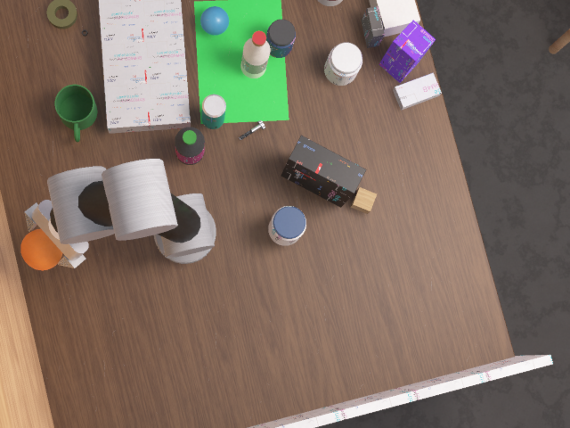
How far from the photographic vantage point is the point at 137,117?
2528 millimetres

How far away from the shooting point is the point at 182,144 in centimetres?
245.2

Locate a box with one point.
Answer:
[322, 172]

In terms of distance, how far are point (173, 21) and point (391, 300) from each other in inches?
32.07

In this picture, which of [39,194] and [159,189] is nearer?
[159,189]

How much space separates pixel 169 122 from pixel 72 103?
23.7 centimetres

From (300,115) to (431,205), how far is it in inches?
14.68

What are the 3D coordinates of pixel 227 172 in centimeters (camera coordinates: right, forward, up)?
(-13.3, 258.6, 9.6)

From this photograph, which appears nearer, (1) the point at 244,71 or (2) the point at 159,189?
(2) the point at 159,189

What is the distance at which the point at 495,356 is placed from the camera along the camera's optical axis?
257.9cm

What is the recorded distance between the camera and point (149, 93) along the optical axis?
8.324 ft

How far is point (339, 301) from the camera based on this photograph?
2.567m

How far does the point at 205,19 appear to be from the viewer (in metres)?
2.571

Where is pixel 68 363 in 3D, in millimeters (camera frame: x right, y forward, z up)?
(-486, 2499, -335)

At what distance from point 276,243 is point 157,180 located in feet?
2.366

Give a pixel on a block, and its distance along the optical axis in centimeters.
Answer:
(363, 201), 255.9 centimeters

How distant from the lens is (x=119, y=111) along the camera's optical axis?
8.288 ft

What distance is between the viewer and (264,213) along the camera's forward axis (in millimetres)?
2580
